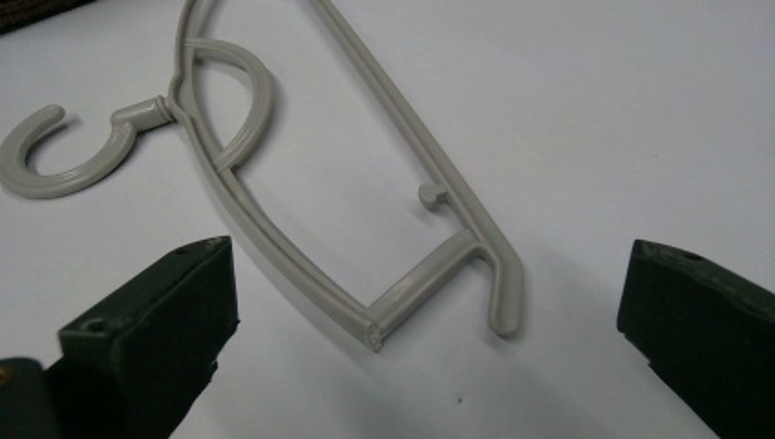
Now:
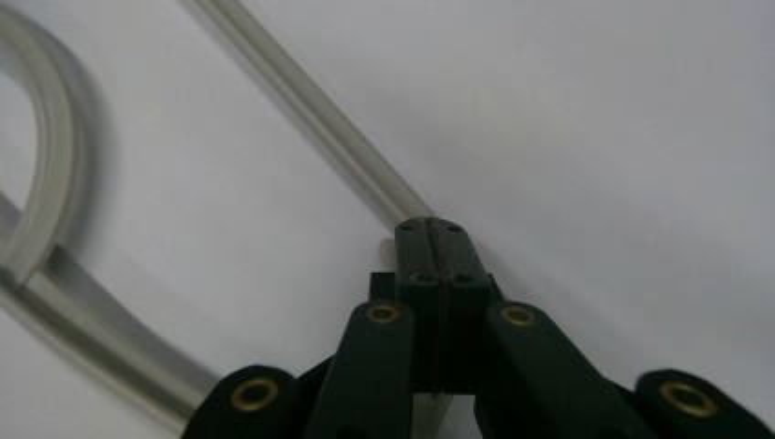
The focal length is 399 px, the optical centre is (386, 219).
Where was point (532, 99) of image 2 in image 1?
[555, 132]
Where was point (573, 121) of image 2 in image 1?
[588, 145]
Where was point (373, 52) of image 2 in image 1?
[436, 107]
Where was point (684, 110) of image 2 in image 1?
[684, 138]
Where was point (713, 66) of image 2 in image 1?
[707, 110]
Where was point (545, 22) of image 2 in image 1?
[564, 87]
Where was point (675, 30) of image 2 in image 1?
[671, 89]
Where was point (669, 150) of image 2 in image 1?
[672, 164]
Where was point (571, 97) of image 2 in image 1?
[586, 131]
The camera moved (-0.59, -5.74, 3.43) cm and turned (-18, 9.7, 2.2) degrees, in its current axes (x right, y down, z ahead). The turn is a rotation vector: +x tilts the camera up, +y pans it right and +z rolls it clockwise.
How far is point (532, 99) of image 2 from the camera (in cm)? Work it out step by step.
In image 1: (555, 132)
Lens distortion: small
Corrected for the turn = (555, 132) rotated by (18, -9.7, -2.2) degrees = (490, -10)
Parallax in y = -10 - 99 = -109 px
Pixels from centre = -10 - 219 = -229 px
Depth = (focal length * move down - pixels from centre * move ahead) / parallax = (399 * (-5.74) - (-229) * 3.43) / (-109) = (-2290.26 - (-785.47)) / (-109) = -1504.79 / (-109) = 13.8 cm
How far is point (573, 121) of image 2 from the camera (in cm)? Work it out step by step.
In image 1: (588, 145)
Lens distortion: small
Corrected for the turn = (588, 145) rotated by (18, -9.7, -2.2) degrees = (521, 6)
Parallax in y = 6 - 121 = -115 px
Pixels from centre = 6 - 219 = -213 px
Depth = (focal length * move down - pixels from centre * move ahead) / parallax = (399 * (-5.74) - (-213) * 3.43) / (-115) = (-2290.26 - (-730.59)) / (-115) = -1559.67 / (-115) = 13.6 cm
